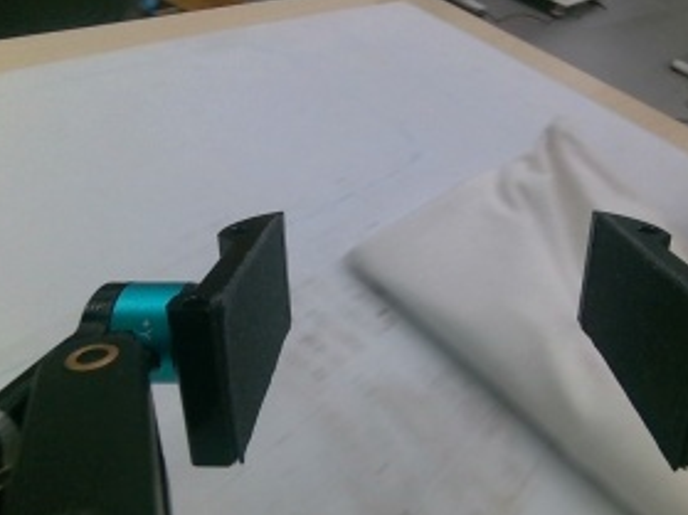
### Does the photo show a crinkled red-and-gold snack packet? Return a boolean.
False

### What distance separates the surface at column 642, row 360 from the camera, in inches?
3.4

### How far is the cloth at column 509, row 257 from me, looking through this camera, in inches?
11.0

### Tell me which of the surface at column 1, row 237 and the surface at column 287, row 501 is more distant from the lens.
surface at column 1, row 237

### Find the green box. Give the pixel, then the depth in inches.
Not visible.

